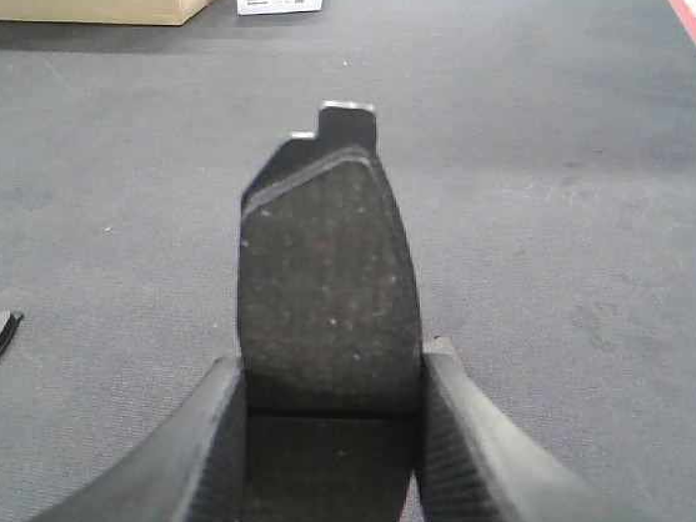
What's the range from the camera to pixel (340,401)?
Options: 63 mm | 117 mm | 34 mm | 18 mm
117 mm
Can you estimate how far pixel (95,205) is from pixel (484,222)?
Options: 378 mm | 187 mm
378 mm
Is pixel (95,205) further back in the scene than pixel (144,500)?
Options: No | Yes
Yes
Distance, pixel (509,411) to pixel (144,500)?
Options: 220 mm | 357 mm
357 mm
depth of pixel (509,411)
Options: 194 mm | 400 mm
400 mm
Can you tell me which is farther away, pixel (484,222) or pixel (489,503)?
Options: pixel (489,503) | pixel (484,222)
pixel (484,222)
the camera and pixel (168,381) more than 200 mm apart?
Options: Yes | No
Yes
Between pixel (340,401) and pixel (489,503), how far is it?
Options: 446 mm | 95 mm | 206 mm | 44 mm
44 mm
